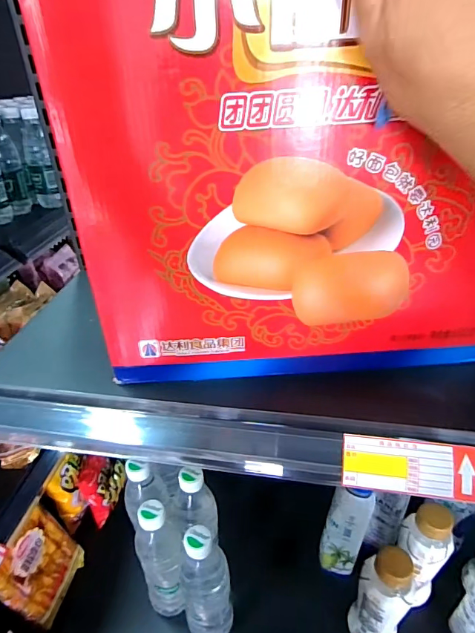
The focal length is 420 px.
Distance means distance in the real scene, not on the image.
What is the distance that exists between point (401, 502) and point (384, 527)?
0.192 ft

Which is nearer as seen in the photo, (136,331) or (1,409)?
(136,331)

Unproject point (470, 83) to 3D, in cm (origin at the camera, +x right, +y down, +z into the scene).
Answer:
(11.0, -10.9, 21.0)

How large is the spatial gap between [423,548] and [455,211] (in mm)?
422

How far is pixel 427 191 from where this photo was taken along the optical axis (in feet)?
0.972

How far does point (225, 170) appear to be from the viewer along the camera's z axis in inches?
10.96

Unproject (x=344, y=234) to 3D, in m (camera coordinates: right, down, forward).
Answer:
(0.076, -0.057, 0.306)

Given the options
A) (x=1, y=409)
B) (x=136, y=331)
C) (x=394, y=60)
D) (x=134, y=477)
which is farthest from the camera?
(x=134, y=477)

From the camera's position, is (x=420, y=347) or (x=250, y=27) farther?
(x=420, y=347)

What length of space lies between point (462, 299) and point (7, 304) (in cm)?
87.2

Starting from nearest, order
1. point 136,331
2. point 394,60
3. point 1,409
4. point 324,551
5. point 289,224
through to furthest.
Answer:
point 394,60 → point 289,224 → point 136,331 → point 1,409 → point 324,551

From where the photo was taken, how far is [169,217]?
0.955 ft

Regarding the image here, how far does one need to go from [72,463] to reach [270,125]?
4.013ft

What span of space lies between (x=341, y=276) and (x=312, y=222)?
0.052 metres

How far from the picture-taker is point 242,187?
0.930 ft

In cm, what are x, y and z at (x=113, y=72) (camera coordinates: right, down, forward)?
(-8.5, -16.5, 29.1)

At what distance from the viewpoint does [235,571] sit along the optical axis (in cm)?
70.6

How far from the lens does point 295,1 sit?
9.29 inches

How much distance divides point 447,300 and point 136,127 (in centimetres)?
27.7

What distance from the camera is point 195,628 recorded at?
517 millimetres

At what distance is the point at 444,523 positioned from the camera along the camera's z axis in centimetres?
49.3

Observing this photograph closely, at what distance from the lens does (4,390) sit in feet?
1.299
